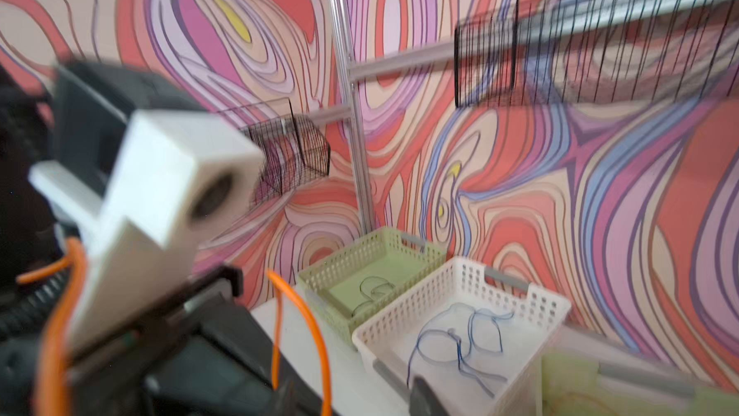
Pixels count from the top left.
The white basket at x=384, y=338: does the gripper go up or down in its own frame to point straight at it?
down
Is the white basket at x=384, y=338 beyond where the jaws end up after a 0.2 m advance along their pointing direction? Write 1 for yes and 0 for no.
1
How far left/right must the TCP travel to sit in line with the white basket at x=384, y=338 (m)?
0.070 m to the right
